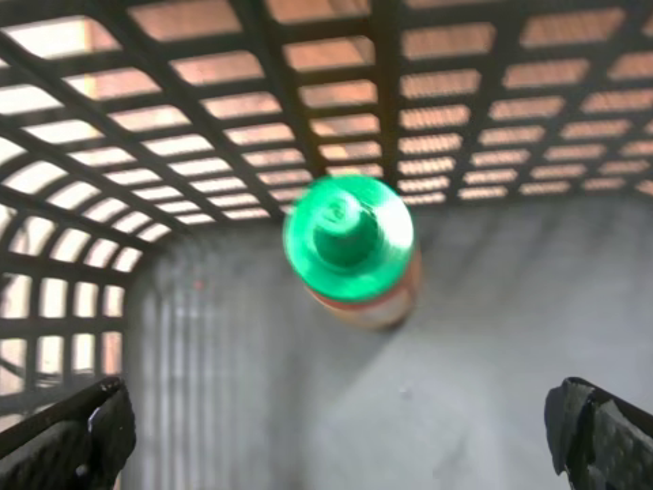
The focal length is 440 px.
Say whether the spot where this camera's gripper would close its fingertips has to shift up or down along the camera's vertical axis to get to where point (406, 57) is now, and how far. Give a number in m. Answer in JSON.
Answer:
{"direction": "up", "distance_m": 0.096}

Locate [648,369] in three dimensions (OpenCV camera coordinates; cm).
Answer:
(19.3, 7.5, 25.3)

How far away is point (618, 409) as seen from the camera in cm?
7.5

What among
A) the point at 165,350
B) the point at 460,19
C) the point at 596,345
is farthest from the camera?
the point at 165,350

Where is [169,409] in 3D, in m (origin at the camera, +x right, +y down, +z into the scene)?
(-0.103, 0.108, 0.294)

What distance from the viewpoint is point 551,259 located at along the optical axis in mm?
274

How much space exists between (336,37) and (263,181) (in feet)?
0.36

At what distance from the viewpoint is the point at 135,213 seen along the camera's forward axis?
0.27 m

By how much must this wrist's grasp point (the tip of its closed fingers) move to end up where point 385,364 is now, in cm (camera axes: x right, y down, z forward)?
(3.4, 4.1, 18.2)

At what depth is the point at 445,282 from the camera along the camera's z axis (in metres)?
0.28

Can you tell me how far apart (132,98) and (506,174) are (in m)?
0.18

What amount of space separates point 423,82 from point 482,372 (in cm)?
18.6

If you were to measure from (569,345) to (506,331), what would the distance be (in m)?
0.04

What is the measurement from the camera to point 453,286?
0.918 feet

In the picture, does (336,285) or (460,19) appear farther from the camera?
(336,285)

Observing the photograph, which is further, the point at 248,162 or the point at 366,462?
the point at 366,462

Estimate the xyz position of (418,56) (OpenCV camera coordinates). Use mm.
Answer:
(30, -62, 144)

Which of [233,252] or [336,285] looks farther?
[233,252]

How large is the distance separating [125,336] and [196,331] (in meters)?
0.05

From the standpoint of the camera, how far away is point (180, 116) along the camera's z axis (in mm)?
175

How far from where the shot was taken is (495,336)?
27.0cm

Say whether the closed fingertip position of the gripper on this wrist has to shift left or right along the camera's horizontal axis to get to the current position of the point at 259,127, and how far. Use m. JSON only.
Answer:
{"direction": "left", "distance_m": 0.031}

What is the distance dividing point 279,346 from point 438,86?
0.19 m

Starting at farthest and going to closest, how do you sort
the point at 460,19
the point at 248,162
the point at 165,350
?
the point at 165,350 → the point at 248,162 → the point at 460,19

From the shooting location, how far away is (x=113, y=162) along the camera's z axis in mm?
210

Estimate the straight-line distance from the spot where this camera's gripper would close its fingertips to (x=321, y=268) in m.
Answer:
0.08

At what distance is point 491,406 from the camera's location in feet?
0.86
